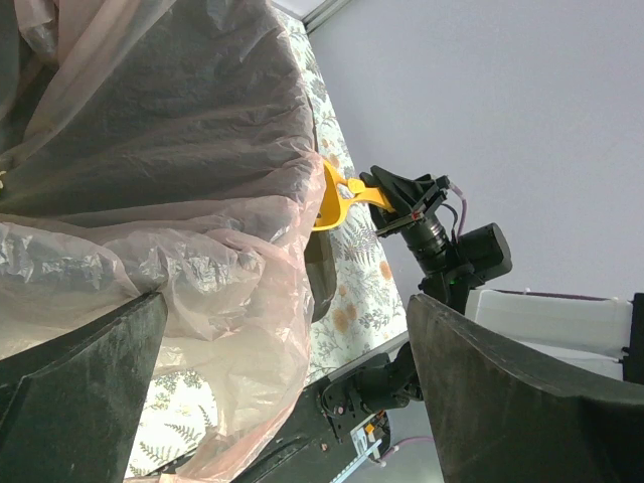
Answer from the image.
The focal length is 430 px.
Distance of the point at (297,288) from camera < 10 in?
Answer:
Yes
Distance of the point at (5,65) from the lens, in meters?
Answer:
0.265 m
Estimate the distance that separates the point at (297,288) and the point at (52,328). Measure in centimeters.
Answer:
8.8 cm
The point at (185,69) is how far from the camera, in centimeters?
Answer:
26.7 cm
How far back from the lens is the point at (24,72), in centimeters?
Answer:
27.5 cm
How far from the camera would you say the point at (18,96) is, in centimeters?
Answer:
28.8 cm
